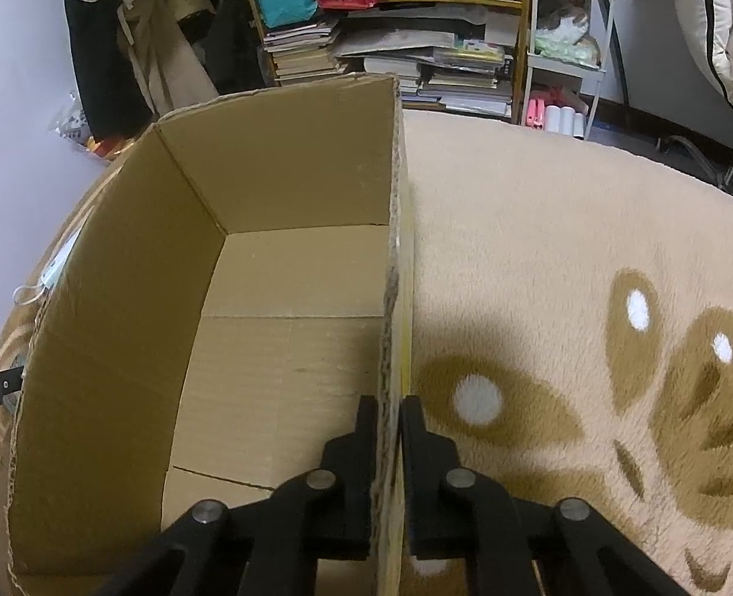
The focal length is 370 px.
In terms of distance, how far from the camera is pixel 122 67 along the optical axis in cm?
68.3

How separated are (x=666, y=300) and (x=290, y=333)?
253 mm

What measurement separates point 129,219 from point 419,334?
0.176 metres

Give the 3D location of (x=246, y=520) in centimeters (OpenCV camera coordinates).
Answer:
(-2.7, 4.7, 6.6)

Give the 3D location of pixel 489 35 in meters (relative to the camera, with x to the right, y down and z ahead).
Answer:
(0.307, -0.692, 0.747)

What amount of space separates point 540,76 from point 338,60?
1.917ft

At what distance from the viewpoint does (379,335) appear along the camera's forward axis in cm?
20.6

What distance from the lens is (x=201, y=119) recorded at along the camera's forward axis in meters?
0.177

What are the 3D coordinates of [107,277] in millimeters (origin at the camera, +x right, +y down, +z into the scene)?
(-131, -11, 153)

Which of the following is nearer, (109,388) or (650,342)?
(109,388)

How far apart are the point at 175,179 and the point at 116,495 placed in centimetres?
18.6

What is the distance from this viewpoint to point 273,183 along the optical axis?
220 millimetres

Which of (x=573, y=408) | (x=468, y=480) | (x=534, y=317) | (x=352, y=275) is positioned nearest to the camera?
(x=468, y=480)

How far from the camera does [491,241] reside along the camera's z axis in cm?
23.7

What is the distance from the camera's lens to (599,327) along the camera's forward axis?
0.193m

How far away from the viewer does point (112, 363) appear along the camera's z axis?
15.3cm

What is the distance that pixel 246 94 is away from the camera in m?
0.169

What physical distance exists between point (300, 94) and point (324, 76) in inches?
35.17

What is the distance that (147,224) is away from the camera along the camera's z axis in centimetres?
18.2

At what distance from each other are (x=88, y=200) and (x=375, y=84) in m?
0.488

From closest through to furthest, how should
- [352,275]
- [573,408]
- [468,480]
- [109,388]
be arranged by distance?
1. [468,480]
2. [109,388]
3. [573,408]
4. [352,275]

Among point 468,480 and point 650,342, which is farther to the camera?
point 650,342
